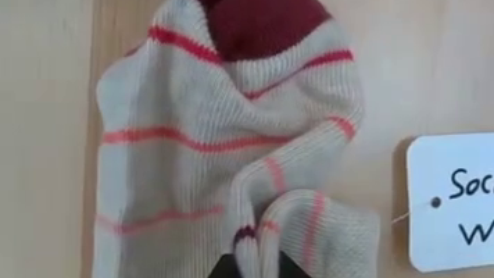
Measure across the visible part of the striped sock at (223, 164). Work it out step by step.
Physical size ≈ 6.1 cm
Edges: (99, 180), (340, 149)
Size in the image = √((340 − 99)² + (180 − 149)²) = 243 px
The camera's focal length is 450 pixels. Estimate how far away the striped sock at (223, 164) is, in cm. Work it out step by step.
Depth = focal length × physical size / size in the image = 450 × 6.1 / 243 = 11.3 cm
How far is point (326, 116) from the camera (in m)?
0.11
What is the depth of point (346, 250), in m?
0.11
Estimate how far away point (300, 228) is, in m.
0.11
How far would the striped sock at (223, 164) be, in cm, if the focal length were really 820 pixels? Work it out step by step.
Depth = focal length × physical size / size in the image = 820 × 6.1 / 243 = 20.6 cm
